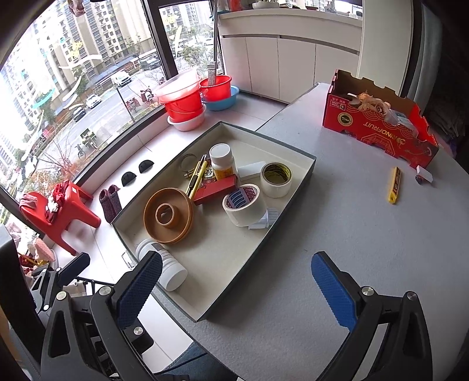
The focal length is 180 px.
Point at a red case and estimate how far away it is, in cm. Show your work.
Position in the image: (215, 188)
Edge pixels: (193, 198), (236, 180)
Span in the image = sqrt((236 - 193)^2 + (198 - 180)^2) = 47 px
Real span ≈ 6.9 cm
Depth = focal length * real span / span in the image = 180 * 6.9 / 47 = 26.4 cm
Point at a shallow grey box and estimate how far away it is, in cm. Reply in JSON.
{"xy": [234, 254], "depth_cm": 23.0}
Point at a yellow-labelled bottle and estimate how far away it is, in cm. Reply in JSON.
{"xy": [222, 161], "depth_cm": 24.6}
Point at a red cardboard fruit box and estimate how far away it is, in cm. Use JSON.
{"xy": [377, 122], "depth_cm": 25.8}
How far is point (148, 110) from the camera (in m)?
1.272
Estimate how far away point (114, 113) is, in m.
1.068
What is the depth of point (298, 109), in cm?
40.2
